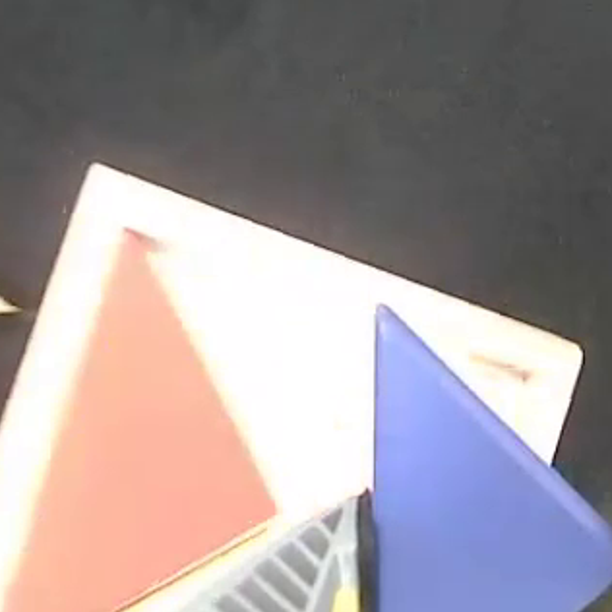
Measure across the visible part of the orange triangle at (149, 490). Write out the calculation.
Actual size ≈ 4.6 cm
Edge pixels: (51, 459), (257, 526)
Size in the image = √((257 - 51)² + (526 - 459)²) = 217 px
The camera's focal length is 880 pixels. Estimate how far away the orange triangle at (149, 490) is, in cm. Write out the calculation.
Distance from the camera = focal length × actual size / size in the image = 880 × 4.6 / 217 = 18.7 cm
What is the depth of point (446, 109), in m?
0.218
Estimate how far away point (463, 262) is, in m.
0.221
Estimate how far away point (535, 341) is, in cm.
22.4
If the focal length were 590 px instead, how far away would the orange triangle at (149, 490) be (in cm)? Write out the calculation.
Distance from the camera = focal length × actual size / size in the image = 590 × 4.6 / 217 = 12.5 cm
